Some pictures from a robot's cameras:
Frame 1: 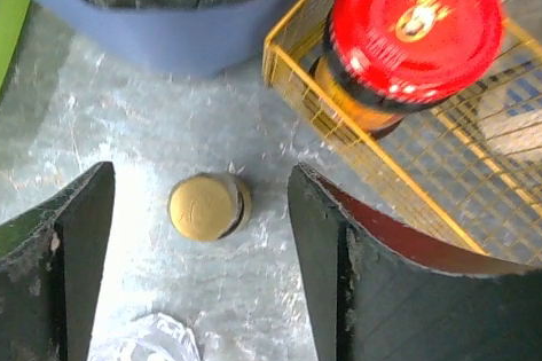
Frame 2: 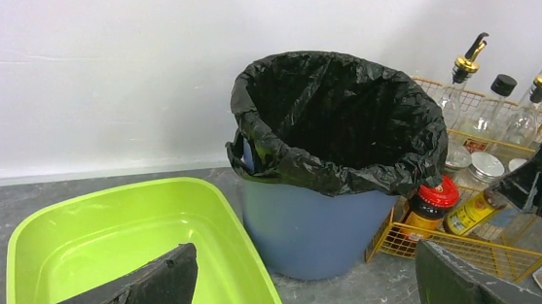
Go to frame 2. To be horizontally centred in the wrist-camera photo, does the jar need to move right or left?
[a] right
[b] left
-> b
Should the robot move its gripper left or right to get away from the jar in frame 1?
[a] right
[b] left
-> b
